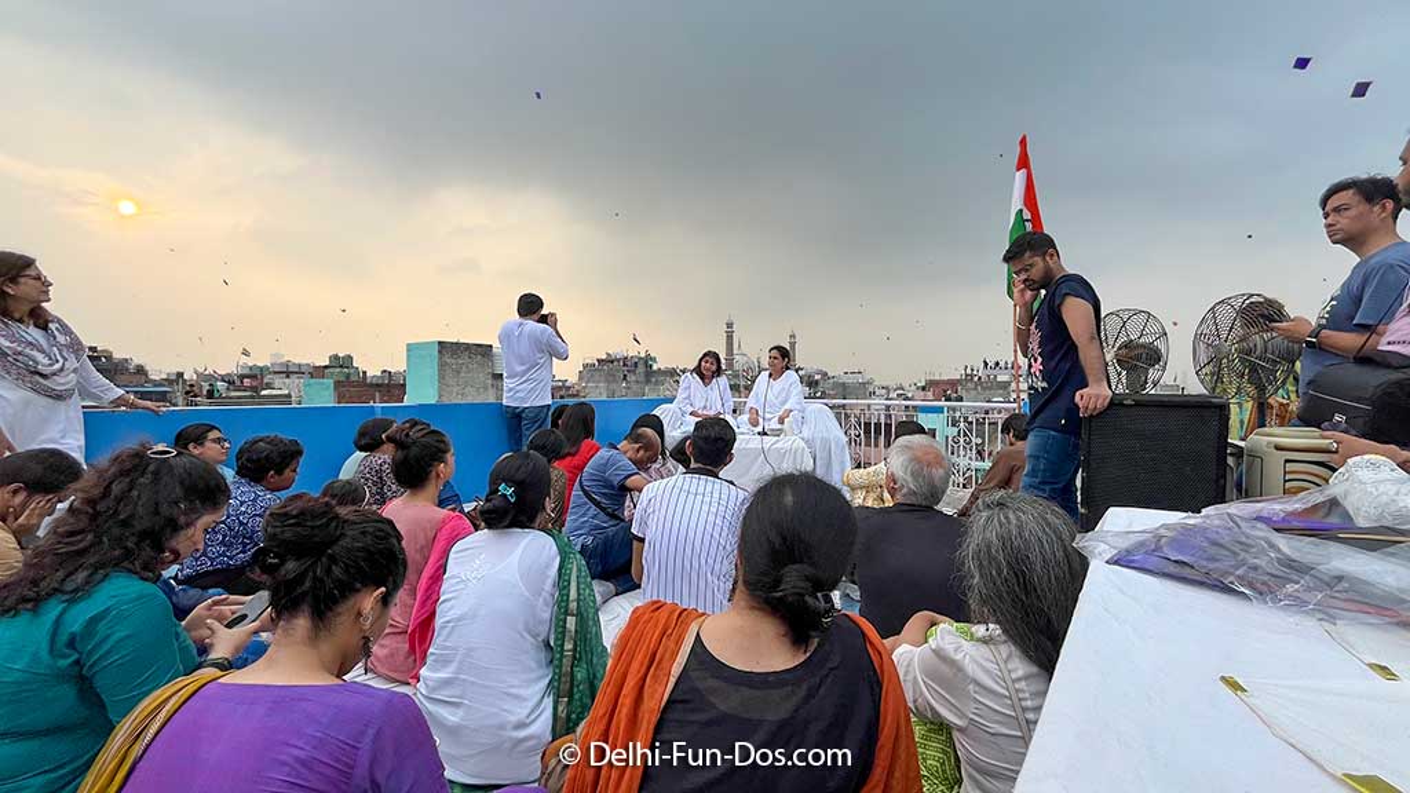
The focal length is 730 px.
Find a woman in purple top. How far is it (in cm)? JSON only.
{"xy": [306, 676], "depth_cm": 134.6}
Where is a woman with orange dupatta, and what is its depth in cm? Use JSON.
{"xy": [756, 675], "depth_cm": 137.5}
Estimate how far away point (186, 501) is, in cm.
184.7
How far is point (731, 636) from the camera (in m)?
1.43
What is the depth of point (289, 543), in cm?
147.4
